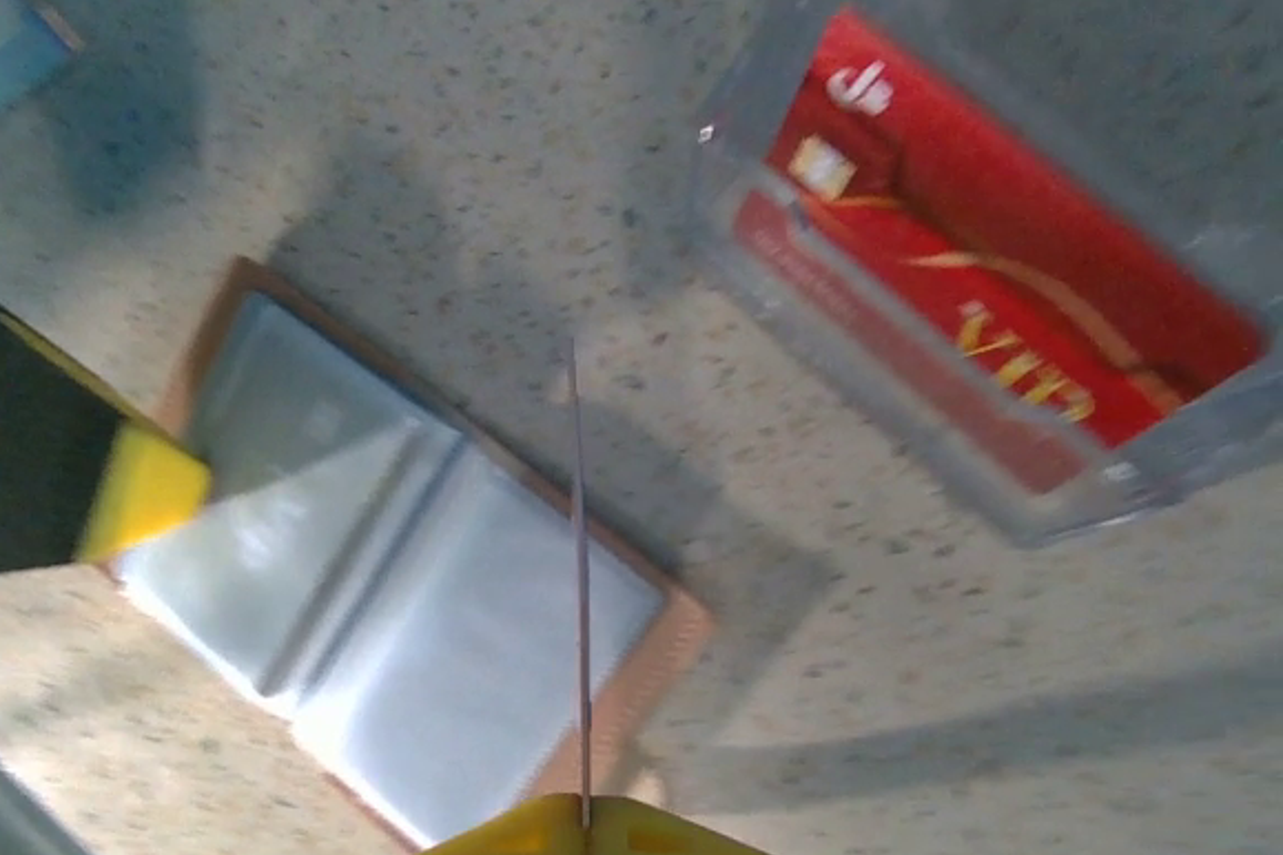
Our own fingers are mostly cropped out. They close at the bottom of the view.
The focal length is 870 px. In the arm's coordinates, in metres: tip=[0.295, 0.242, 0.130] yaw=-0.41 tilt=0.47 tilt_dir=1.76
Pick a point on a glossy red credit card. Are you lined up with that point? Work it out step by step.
Glossy red credit card: pixel (996, 313)
Going straight down, the gripper lands at: (726, 628)
Error right in the picture: about 0.052 m
Error up in the picture: about 0.065 m
Picture right, in the arm's axes = (cos(yaw), sin(yaw)) = (cos(-0.41), sin(-0.41)) = (0.917, -0.399)
Picture up, in the arm's axes = (-sin(yaw), cos(yaw)) = (0.399, 0.917)
Move = error right * picture right + error up * picture up = 0.052 * (0.917, -0.399) + 0.065 * (0.399, 0.917) = (0.074, 0.039) m
Goal = tip + move = (0.295, 0.242) + (0.074, 0.039) = (0.369, 0.281) m
Distance to move = sqrt(0.074^2 + 0.039^2) = 0.084 m
Lined up (within 0.02 m)? 0.084 >= 0.02, so no
